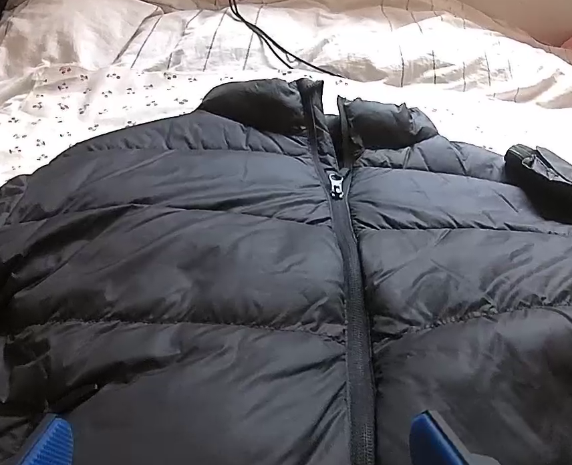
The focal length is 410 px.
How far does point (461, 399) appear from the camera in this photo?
0.15 m

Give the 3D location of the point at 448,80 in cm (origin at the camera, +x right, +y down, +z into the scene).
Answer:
(26.5, -25.3, 60.3)

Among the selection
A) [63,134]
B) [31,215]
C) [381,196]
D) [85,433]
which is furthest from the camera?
[63,134]

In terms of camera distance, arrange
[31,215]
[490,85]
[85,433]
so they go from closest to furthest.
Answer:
[85,433] → [31,215] → [490,85]

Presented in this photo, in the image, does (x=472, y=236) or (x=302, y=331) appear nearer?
(x=302, y=331)

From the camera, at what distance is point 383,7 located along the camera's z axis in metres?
0.76

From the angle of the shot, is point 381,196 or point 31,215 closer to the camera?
point 31,215

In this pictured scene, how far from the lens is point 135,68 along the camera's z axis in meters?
0.56

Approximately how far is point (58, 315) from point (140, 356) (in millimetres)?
62

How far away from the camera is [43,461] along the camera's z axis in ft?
0.26

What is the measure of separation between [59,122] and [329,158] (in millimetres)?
336

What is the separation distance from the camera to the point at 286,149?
377 millimetres

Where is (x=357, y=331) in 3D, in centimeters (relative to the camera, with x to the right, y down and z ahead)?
(4.0, 5.4, 22.3)

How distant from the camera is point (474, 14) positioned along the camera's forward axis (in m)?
0.82

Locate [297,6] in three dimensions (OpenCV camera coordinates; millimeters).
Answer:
(33, -452, 733)

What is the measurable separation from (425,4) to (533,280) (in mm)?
795

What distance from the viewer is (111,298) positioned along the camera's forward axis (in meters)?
0.20

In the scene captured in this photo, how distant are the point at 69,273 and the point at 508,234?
0.29 m

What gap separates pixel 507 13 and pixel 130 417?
1.20m

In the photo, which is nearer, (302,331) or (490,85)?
(302,331)

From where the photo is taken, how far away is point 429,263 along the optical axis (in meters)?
0.25

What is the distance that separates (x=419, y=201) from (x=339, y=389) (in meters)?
0.19

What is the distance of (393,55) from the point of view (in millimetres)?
602
